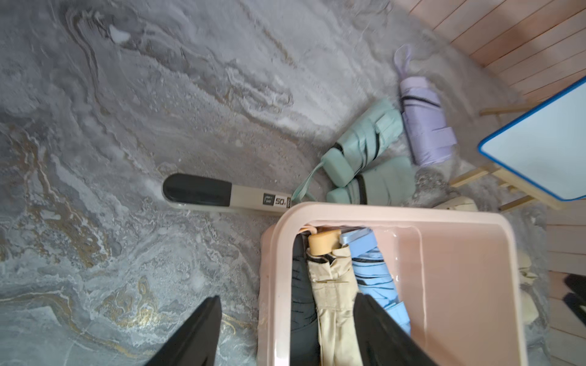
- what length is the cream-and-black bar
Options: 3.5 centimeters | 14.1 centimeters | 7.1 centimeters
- 14.1 centimeters
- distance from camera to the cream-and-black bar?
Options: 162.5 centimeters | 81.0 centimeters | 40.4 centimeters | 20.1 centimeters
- 20.1 centimeters
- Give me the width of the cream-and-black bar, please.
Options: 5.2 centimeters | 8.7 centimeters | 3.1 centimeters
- 3.1 centimeters
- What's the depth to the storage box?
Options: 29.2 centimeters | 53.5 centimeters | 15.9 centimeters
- 29.2 centimeters
